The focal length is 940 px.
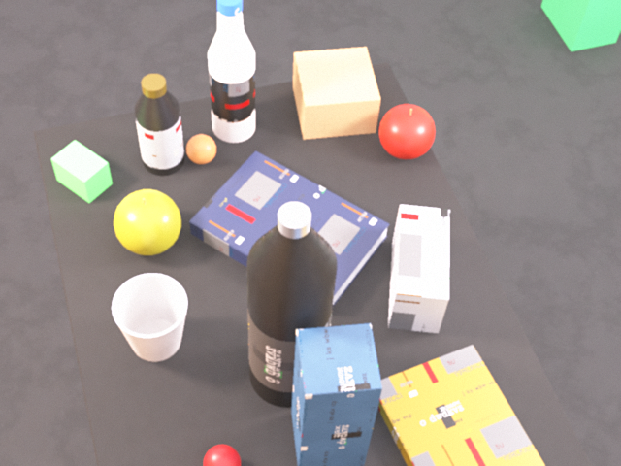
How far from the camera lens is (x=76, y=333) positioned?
3.666ft

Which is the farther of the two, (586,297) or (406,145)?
(586,297)

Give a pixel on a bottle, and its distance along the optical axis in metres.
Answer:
(159, 127), 1.184 metres

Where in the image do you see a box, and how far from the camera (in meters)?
(419, 269), 1.096 meters

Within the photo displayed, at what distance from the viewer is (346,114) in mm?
1282

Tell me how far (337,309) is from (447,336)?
139 millimetres

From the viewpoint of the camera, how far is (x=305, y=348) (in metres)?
0.903

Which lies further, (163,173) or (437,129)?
(437,129)

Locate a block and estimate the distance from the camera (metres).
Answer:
[81, 171], 1.204 metres

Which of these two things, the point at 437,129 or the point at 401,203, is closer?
the point at 401,203

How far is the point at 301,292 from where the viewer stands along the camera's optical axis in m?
0.881

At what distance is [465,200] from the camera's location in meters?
2.070

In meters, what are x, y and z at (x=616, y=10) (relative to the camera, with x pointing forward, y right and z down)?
(2.282, 0.747, -0.543)

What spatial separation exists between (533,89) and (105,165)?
4.469 ft

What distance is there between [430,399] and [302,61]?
20.18 inches

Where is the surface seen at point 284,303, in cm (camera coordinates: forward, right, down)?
(88.8, -2.4, 6.7)

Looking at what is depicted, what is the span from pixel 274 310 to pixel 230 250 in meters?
0.287

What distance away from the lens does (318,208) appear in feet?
3.963

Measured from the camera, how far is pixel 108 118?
1.318m

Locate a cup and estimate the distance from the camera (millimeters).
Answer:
(151, 315), 1123 millimeters

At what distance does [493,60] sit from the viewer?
233.1 cm
